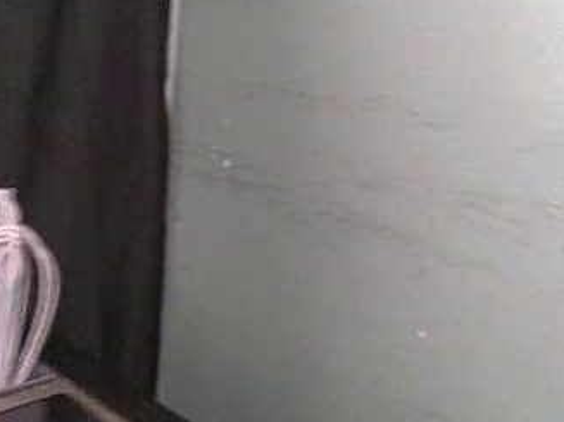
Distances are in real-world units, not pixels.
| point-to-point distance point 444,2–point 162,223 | 49.9 centimeters |
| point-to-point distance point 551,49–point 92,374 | 55.9 centimeters |
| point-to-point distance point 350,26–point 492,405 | 44.7 centimeters |
